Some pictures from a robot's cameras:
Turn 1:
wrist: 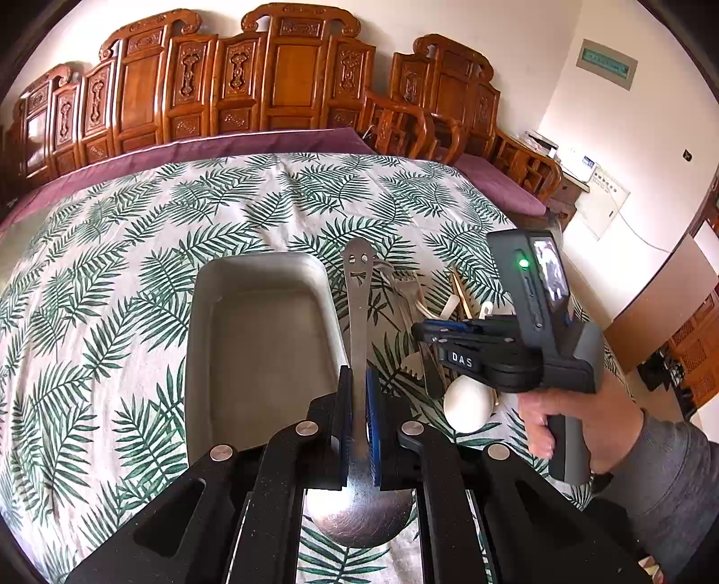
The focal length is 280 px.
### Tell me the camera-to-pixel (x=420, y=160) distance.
67 cm

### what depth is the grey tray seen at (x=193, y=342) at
19 cm

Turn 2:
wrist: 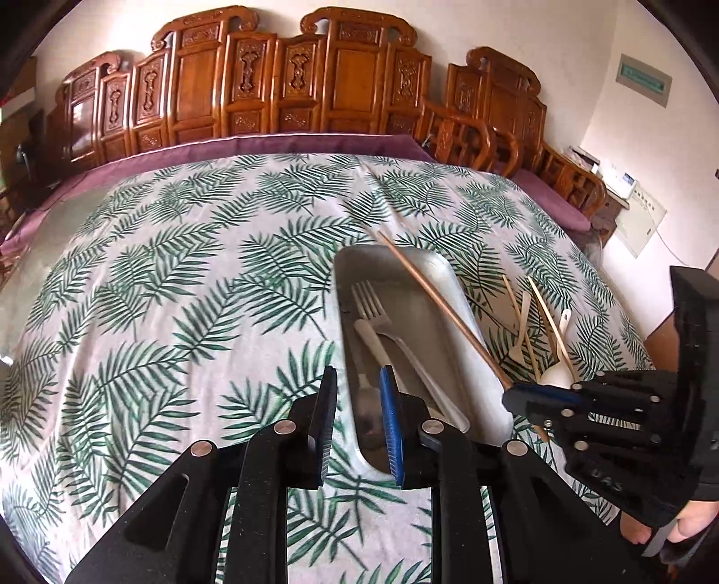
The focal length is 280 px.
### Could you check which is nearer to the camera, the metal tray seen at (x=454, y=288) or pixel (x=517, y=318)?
the metal tray seen at (x=454, y=288)

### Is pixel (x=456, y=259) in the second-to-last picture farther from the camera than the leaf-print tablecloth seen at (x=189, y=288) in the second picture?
yes

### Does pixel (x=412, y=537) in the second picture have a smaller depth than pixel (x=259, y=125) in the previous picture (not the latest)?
yes

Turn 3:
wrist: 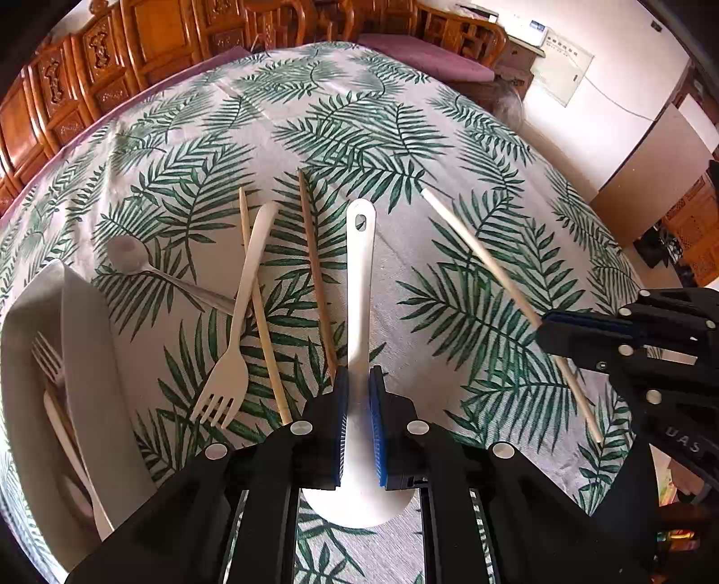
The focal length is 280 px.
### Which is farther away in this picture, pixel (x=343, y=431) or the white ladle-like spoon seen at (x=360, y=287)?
the white ladle-like spoon seen at (x=360, y=287)

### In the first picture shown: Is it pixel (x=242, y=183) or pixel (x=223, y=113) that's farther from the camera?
pixel (x=223, y=113)

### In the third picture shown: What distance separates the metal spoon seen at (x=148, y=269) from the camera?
16 cm

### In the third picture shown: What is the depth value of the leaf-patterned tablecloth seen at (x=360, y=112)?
25 cm

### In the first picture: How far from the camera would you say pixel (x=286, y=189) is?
42 cm

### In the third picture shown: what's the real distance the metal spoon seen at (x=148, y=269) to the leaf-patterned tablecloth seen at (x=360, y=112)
26 cm

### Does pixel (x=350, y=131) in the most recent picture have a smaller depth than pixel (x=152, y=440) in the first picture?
no

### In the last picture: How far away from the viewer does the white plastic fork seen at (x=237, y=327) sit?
15 cm

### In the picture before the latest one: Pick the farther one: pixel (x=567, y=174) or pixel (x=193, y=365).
pixel (x=567, y=174)

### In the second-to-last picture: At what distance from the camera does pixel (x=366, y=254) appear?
27 cm

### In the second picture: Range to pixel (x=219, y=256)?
30 cm

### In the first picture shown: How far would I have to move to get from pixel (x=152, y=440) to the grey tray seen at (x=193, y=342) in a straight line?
10 cm

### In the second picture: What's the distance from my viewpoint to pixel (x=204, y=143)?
84 cm

